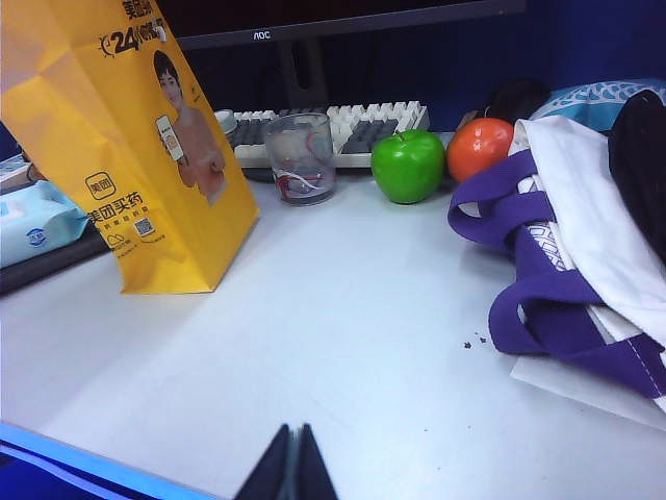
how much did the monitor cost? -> i can't tell its price from a photo.
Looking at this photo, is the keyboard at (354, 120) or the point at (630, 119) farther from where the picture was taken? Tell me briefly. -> That's the keyboard at (354, 120).
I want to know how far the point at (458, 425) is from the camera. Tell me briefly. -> About 27.0 cm from the camera.
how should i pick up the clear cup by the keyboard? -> gently, around its sides
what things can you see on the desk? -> yellow paper bag, clear cup, keyboard, green apple, red fruit, white and purple fabric, wipes-like packet, monitor
